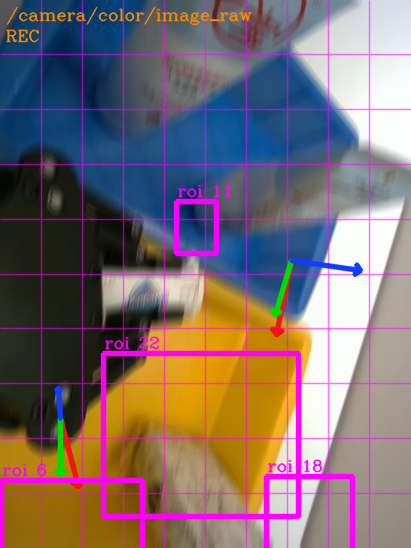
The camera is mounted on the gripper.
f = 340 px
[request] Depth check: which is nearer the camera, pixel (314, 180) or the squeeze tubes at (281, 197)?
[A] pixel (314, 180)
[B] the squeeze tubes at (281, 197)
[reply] A
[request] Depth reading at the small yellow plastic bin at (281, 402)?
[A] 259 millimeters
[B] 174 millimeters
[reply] A
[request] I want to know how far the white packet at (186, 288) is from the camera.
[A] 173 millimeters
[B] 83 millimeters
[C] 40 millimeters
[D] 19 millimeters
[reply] A
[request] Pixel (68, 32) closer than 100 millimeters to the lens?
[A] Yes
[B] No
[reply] B
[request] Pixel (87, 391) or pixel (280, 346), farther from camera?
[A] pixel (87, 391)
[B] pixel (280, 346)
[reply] B
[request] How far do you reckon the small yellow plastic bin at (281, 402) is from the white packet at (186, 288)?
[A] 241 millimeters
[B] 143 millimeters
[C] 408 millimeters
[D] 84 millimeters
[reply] B
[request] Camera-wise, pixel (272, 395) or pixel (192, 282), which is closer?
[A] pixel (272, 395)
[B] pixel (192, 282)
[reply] B
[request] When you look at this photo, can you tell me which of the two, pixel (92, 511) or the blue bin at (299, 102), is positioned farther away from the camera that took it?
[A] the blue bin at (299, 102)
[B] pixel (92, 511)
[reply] A
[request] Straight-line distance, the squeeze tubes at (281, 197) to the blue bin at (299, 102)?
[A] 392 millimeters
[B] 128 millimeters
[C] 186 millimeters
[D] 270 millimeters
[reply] B
